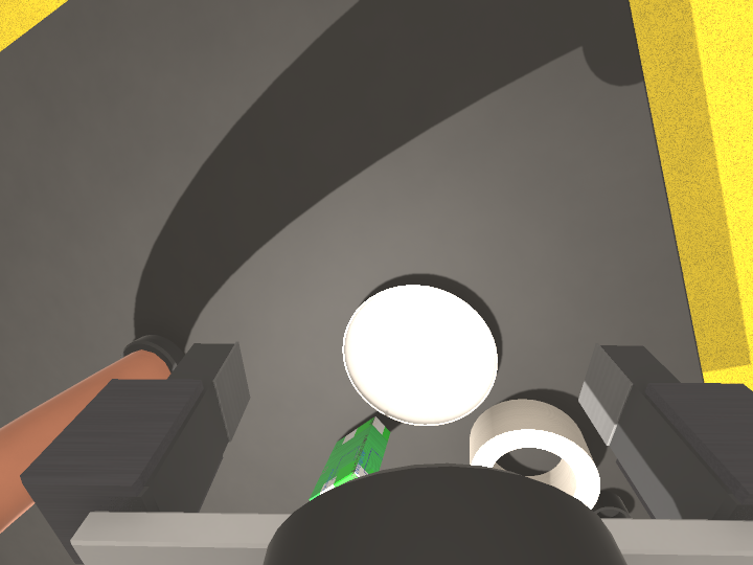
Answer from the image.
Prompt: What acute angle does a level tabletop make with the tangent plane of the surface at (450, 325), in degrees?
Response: Approx. 0°.

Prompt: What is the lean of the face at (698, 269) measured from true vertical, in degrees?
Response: Approx. 90°.

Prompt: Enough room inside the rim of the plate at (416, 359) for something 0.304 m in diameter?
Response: No.

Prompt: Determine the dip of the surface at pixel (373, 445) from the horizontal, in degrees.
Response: Approx. 90°.

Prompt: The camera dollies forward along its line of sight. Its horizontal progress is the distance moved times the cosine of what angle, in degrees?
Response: Approx. 69°.

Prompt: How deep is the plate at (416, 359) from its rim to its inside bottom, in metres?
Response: Approx. 0.013 m.

